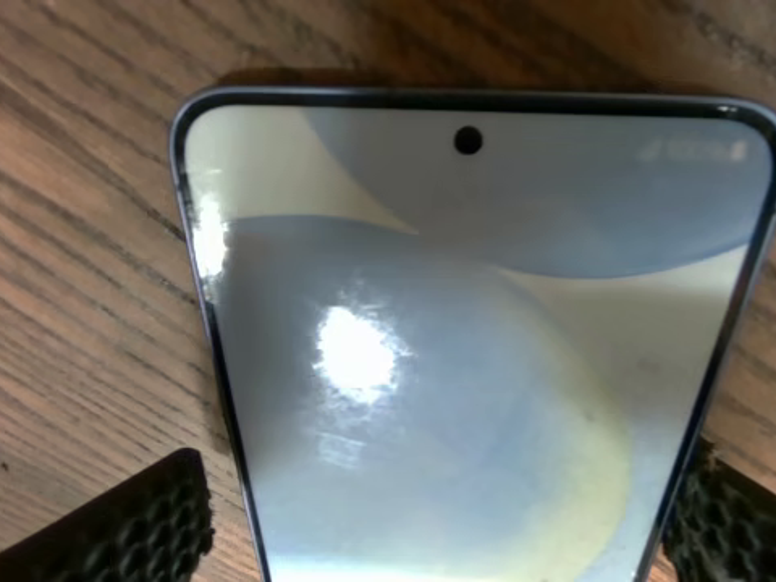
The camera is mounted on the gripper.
Question: What lateral correction lines the TCP up with the phone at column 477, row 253? (Unit: cm)
Answer: Right: 0.9 centimetres.

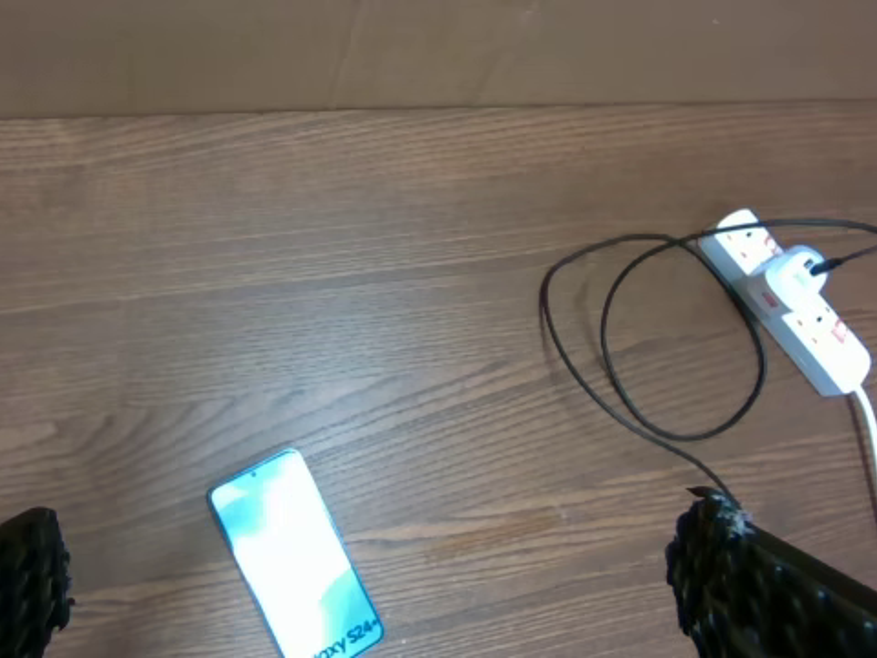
Question: What lateral correction lines the TCP up with the phone?
[A] left: 5.9 centimetres
[B] right: 5.9 centimetres
Answer: [A]

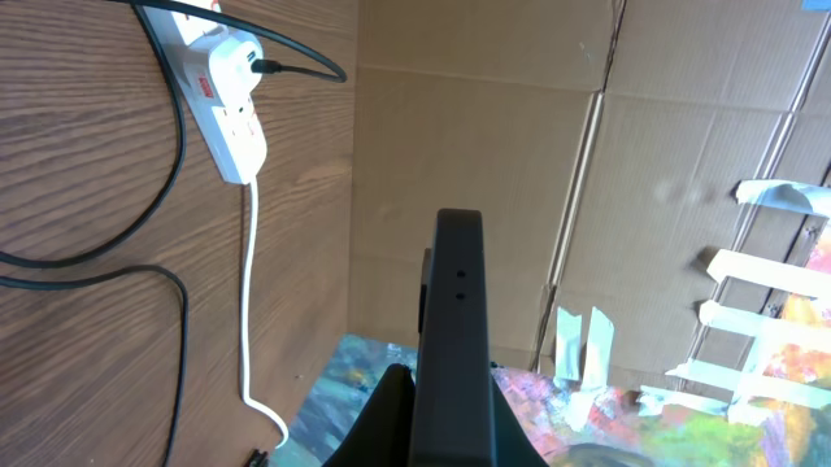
Question: What lateral correction lines the TCP up with the white adapter at column 212, row 51?
[A] left: 15.8 centimetres
[B] right: 15.8 centimetres
Answer: [A]

